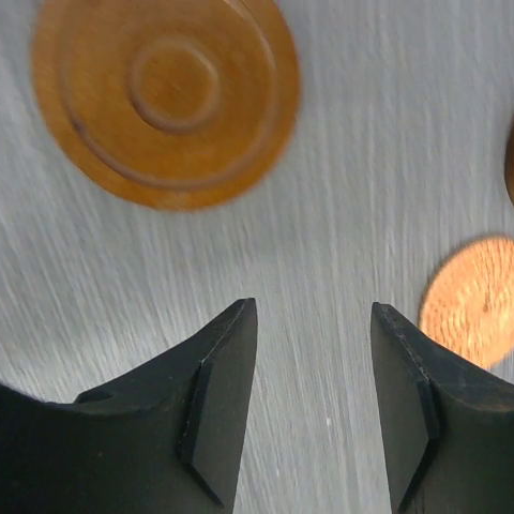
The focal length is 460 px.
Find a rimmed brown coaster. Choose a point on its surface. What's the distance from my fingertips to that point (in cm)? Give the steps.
Where the fingertips would meet: at (310, 315), depth ≈ 14.9 cm
Rimmed brown coaster: at (167, 85), depth ≈ 19.7 cm
Ahead = object depth - fingertip depth = 19.7 - 14.9 = 4.8 cm
Right of the fingertips ≈ -6.2 cm
Down from the fingertips ≈ -9.2 cm
Distance = √(ahead² + right² + down²) = √(4.8² + (-6.2)² + (-9.2)²) = 12.1 cm
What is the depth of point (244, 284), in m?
0.246
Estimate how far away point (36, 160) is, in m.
0.193
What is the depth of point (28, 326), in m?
0.211
